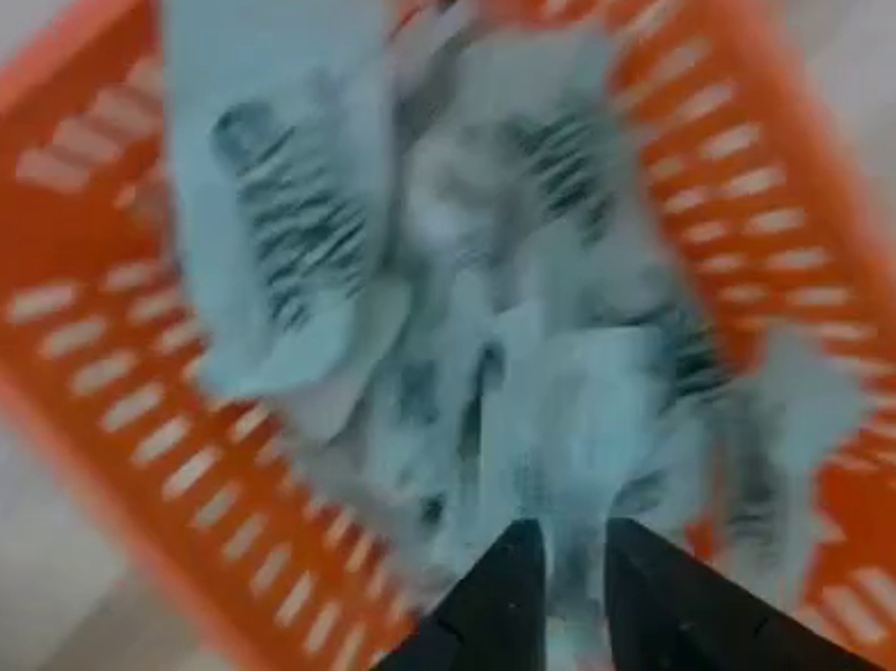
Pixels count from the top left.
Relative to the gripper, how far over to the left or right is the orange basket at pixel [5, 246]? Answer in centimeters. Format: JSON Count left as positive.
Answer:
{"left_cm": 8.1}
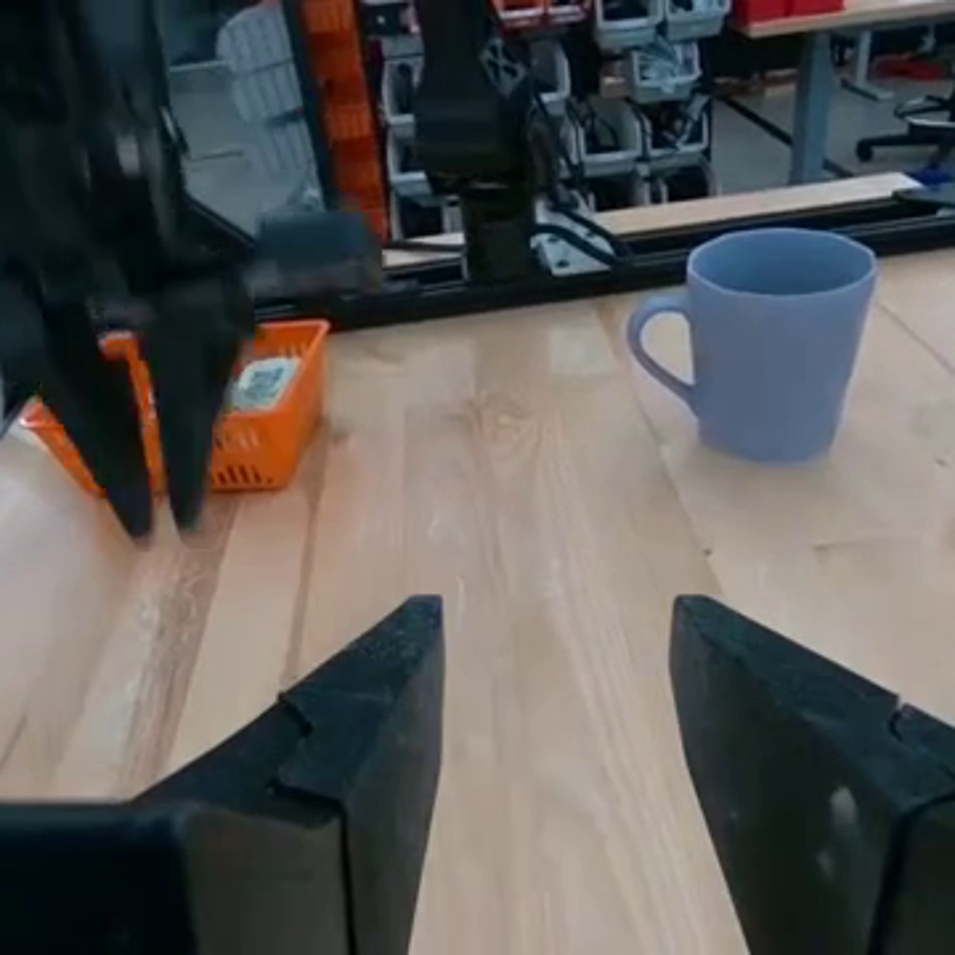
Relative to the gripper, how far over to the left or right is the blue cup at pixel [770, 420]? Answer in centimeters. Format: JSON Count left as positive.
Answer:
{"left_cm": -13.9}
